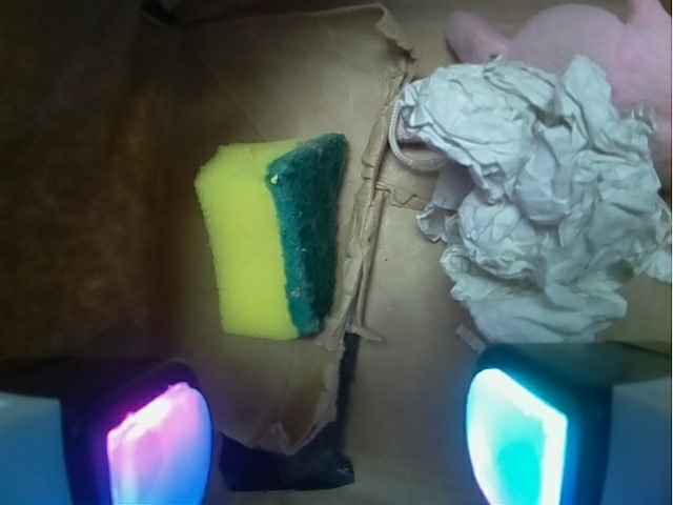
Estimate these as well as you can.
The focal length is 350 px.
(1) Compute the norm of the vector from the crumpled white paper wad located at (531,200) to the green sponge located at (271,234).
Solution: roughly 5.5 cm
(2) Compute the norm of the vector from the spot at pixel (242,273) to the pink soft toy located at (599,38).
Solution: roughly 10.2 cm
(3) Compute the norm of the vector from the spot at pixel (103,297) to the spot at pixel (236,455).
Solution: roughly 7.4 cm
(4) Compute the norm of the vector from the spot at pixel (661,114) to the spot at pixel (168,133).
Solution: roughly 15.0 cm
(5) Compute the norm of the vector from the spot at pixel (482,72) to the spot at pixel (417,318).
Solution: roughly 7.2 cm
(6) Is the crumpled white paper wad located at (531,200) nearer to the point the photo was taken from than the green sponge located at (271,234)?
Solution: yes
